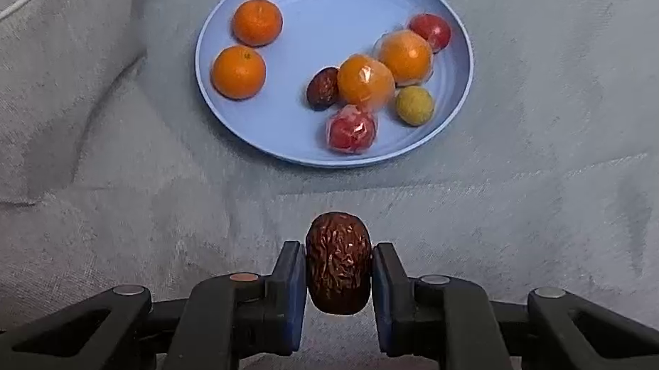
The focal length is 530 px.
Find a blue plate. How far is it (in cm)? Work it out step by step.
Location: (339, 6)
Endpoints: (195, 63), (473, 63)
Size in pixels = 473 - 195 = 278 px
Real size ~ 19.6 cm
Depth = focal length * real size / size in pixels = 530 * 19.6 / 278 = 37.4 cm
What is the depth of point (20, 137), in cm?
22.2
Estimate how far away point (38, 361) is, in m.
0.063
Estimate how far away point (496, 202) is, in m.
0.328
